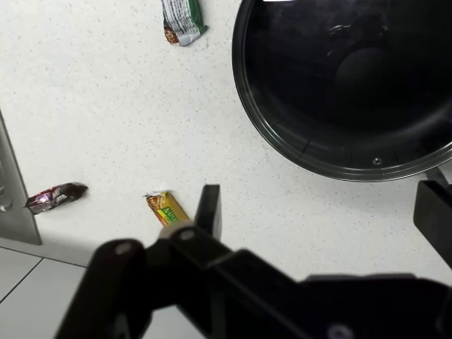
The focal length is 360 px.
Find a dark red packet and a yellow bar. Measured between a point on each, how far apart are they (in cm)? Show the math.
Dark red packet: pixel (56, 197), depth ≈ 62.7 cm
Yellow bar: pixel (167, 207), depth ≈ 57.9 cm
Offset in the image plane ≈ 20.5 cm
Depth offset = 62.7 - 57.9 = 4.8 cm
Straight-line distance = √(offset in the image plane² + depth offset²) = √(20.5² + 4.8²) = 21.1 cm
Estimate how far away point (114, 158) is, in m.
0.582
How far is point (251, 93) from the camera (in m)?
0.416
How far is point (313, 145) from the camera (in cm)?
45.7
